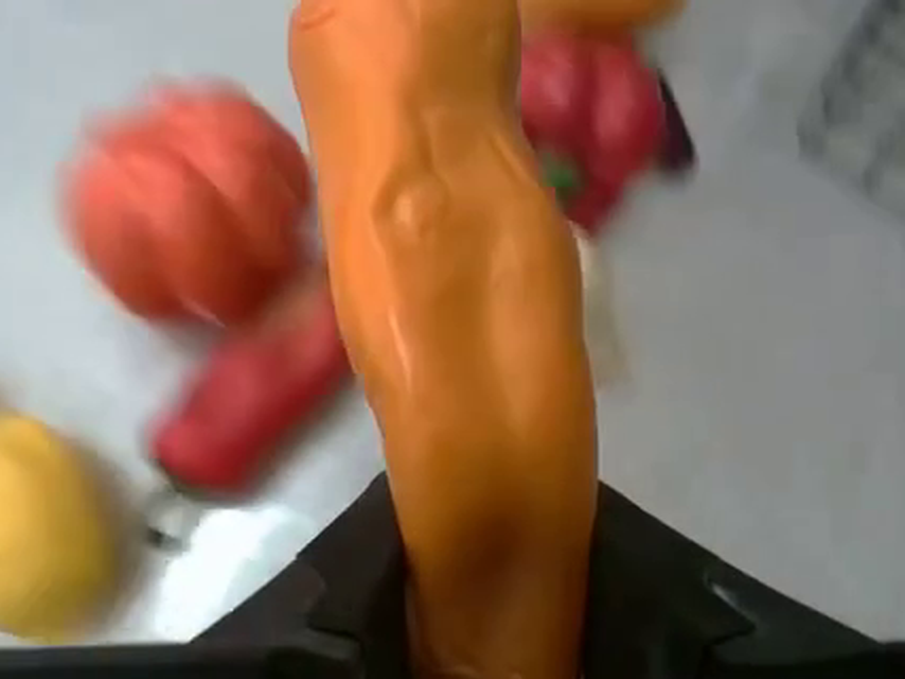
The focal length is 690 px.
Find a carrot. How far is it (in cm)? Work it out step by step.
Location: (450, 245)
Endpoints: (364, 393), (583, 353)
Size in the image = √((583 − 364)² + (393 − 353)²) = 223 px
True size ≈ 2.6 cm
Depth = focal length × true size ÷ size in the image = 690 × 2.6 ÷ 223 = 8.0 cm
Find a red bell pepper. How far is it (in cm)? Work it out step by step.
Location: (276, 370)
Endpoints: (215, 350), (297, 424)
Size in the image = √((297 − 215)² + (424 − 350)²) = 110 px
True size ≈ 3.7 cm
Depth = focal length × true size ÷ size in the image = 690 × 3.7 ÷ 110 = 23.2 cm
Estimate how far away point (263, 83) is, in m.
0.295
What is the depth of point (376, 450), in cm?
25.1
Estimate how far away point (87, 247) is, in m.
0.216
